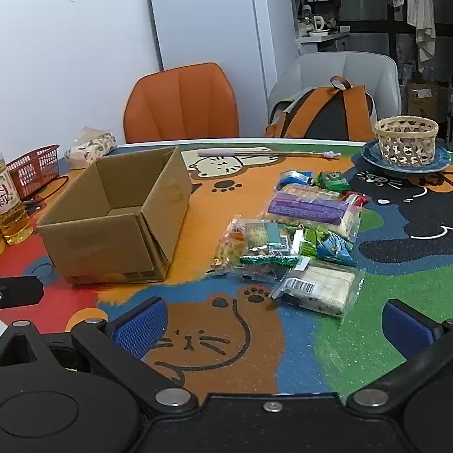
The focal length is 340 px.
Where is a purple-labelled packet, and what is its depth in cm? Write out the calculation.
Location: (310, 208)
Opposite edges: (270, 202), (344, 213)
Size in the image = √((344 − 270)² + (213 − 202)²) = 75 px
Real size ≈ 10.2 cm
Distance from the camera = focal length × real size / size in the image = 340 × 10.2 / 75 = 46.2 cm
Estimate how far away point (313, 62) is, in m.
1.09
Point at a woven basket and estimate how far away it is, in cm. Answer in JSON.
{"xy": [405, 139], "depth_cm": 50.4}
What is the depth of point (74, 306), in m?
0.36
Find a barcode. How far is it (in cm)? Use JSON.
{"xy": [299, 285], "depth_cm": 32.3}
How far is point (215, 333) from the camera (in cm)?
31.9
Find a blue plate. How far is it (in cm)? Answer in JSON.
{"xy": [443, 160], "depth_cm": 52.5}
